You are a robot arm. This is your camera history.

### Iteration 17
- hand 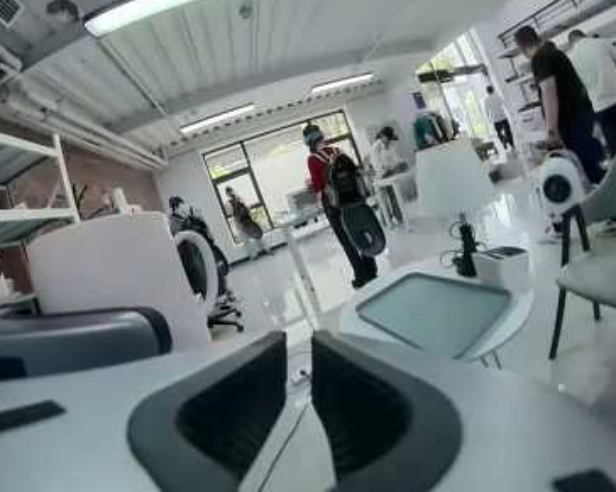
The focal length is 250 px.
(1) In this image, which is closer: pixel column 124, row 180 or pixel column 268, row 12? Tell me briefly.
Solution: pixel column 268, row 12
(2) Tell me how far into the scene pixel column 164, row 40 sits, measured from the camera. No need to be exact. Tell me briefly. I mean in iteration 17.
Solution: That's 1.7 m.
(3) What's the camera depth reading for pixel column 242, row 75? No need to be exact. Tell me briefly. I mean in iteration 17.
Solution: That's 3.0 m.

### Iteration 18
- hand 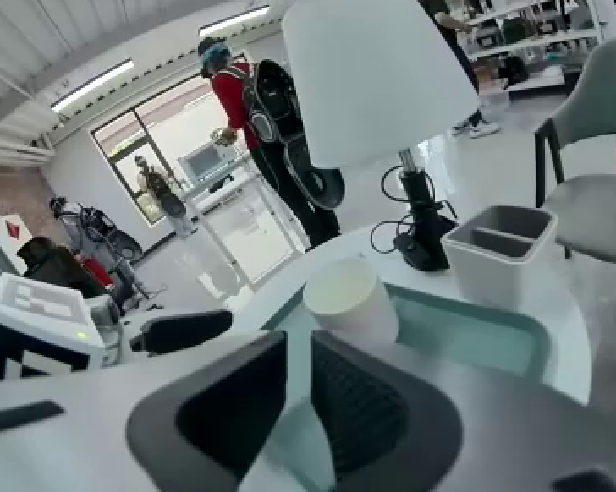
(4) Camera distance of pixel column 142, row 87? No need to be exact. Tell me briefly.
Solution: About 3.3 m from the camera.
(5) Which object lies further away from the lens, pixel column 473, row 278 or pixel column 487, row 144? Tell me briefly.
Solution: Pixel column 487, row 144.
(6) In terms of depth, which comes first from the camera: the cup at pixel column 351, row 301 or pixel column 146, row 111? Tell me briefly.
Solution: The cup at pixel column 351, row 301, I think.
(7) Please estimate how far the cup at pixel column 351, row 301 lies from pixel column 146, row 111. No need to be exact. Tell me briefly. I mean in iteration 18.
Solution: ~4.9 m
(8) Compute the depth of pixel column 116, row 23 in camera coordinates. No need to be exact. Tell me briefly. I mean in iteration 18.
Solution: Close to 1.7 m.

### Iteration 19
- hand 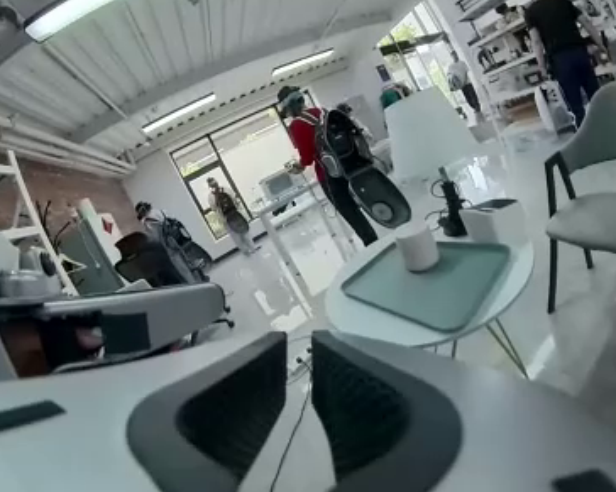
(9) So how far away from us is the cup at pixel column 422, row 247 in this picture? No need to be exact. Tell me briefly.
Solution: 0.5 m or so.
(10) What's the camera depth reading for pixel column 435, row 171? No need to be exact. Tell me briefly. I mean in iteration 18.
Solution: Roughly 2.0 m from the viewpoint.
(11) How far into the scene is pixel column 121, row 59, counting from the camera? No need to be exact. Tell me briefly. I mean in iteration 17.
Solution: Looks like 1.6 m.
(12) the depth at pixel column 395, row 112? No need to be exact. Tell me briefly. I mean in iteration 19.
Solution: 0.5 m, roughly.
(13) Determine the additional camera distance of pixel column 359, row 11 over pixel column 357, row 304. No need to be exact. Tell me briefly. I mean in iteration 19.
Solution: That's about 2.4 m.
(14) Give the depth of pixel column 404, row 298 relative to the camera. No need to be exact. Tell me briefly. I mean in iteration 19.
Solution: Somewhere near 0.5 m.
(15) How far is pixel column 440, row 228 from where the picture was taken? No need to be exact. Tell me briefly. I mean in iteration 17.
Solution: 3.0 m from the camera.
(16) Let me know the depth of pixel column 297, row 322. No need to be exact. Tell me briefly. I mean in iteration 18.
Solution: Roughly 0.4 m from the viewpoint.
